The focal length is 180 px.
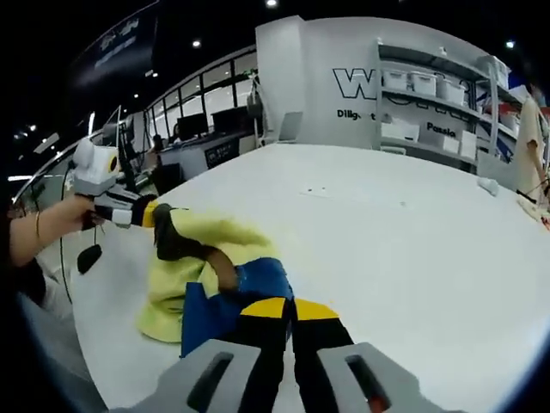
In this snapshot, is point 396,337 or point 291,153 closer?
point 396,337

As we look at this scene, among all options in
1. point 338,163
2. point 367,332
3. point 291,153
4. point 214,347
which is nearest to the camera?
point 214,347

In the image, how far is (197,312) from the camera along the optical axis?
0.439 ft

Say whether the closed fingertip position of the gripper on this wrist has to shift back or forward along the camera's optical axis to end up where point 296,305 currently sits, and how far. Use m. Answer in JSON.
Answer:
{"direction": "back", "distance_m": 0.033}

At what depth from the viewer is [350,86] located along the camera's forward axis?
72.69 inches

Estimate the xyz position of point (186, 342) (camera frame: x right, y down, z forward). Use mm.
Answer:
(-83, 108, 108)

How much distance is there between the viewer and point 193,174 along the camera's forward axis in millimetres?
2036

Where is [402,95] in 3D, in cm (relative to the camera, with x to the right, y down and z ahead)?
(127.1, -130.1, 132.1)

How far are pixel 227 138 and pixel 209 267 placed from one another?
2.228 metres

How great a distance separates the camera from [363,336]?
5.59 inches

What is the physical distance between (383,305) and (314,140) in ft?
8.490

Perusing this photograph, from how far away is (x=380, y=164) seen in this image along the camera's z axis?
0.600m

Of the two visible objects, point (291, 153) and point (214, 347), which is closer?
point (214, 347)

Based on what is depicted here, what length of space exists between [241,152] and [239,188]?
2014mm

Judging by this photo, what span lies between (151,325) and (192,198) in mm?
377

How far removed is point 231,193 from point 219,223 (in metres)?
0.293

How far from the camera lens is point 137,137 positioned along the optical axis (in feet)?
12.752

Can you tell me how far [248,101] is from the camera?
7.047 feet

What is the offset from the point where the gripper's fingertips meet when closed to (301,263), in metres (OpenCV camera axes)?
(0.011, 0.009, 0.110)

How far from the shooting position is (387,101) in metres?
1.720

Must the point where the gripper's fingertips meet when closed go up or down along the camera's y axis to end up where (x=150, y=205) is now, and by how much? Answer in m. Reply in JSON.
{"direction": "up", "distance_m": 0.071}

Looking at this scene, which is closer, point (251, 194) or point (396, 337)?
point (396, 337)

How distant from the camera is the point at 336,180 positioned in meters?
0.481

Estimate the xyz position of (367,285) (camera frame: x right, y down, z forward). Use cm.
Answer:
(10.2, 8.6, 19.6)

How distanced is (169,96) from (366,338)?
5.791 meters

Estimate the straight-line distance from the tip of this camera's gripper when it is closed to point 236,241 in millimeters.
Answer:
102

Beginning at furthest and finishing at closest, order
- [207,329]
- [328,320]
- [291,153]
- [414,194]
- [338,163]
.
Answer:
[291,153]
[338,163]
[414,194]
[207,329]
[328,320]
